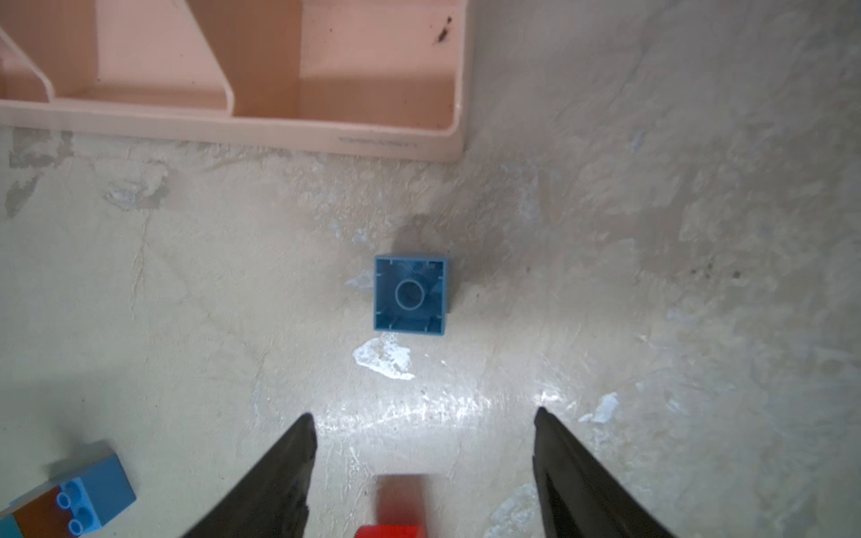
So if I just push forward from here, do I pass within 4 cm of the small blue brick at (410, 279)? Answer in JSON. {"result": true}
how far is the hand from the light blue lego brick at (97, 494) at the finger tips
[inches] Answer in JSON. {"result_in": 9.0}
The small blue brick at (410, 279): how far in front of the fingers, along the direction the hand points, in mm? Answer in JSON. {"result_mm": 57}
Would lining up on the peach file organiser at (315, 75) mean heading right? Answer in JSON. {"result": false}
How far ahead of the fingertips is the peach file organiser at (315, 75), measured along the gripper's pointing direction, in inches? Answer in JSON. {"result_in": 4.0}
